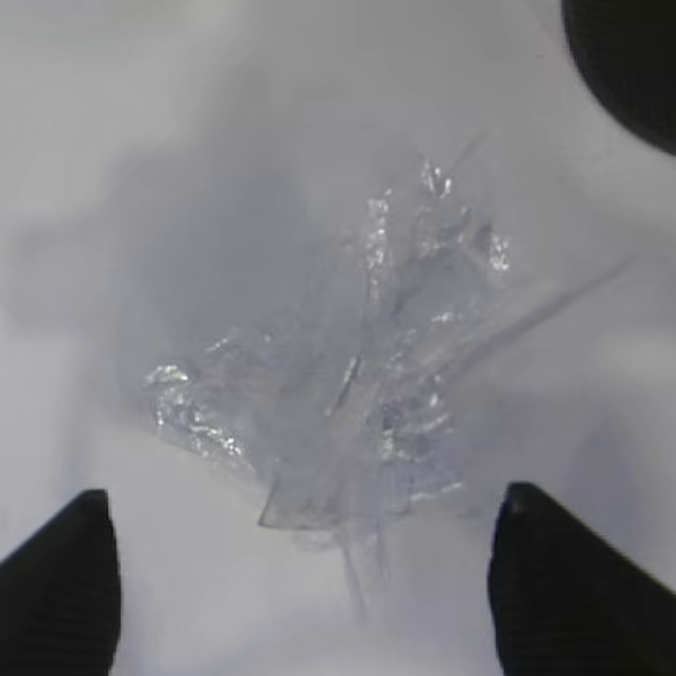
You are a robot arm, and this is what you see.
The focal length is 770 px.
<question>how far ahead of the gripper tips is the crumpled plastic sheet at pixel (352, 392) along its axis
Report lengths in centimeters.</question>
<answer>6.0 centimeters</answer>
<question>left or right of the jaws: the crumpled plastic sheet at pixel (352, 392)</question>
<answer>Right</answer>
